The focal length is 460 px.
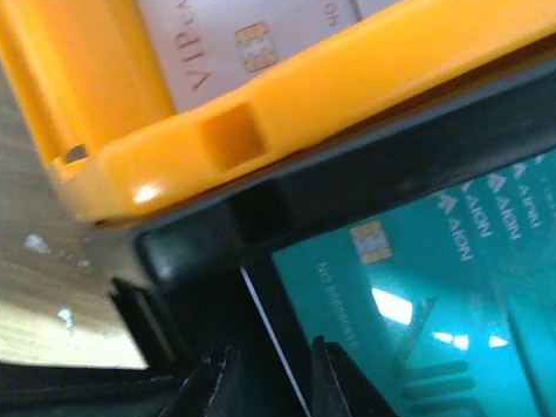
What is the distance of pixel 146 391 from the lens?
101mm

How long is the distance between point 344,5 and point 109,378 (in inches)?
4.05

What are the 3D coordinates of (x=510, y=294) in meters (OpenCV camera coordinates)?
(0.060, 0.022, 0.118)

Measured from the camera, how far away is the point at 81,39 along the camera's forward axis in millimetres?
102

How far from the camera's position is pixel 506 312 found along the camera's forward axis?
11.9cm

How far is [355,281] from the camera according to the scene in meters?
0.122

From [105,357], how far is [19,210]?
5.6cm

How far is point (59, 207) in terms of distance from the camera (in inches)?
5.68

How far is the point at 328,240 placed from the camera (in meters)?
0.120

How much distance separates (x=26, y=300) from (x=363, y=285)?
11.3 centimetres

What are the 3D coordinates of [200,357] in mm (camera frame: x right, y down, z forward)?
(-18, 34, 104)

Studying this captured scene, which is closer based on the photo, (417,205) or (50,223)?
(417,205)

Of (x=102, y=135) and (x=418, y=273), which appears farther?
(x=418, y=273)

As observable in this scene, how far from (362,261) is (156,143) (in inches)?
3.03

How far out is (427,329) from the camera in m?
0.122

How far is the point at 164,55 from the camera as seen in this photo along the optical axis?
0.124 meters

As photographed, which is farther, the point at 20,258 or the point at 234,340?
the point at 20,258

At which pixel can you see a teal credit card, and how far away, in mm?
(484, 316), 120 mm
